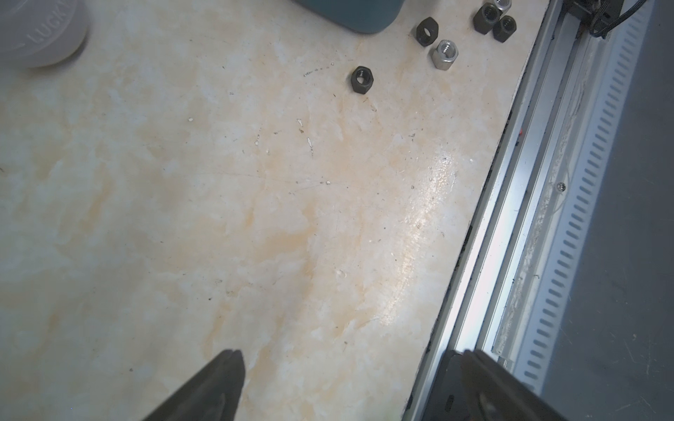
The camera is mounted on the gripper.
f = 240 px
Input: Which one's closer to my fingers, the black nut seen at 361,85 or the silver nut seen at 445,54?
Output: black nut
Input: Estimate how much forward motion is left before the fingertips come level with the dark grey nut seen at 506,25. In mm, please. Leave out the unit.
Output: 279
Input: State the lateral offset of the dark grey nut seen at 506,25 with respect to the gripper tips. In mm, please.
Output: right by 187
Input: How far above or below the gripper's pointing line is the dark grey nut seen at 506,25 in the wrist camera image (mm)?
Output: up by 156
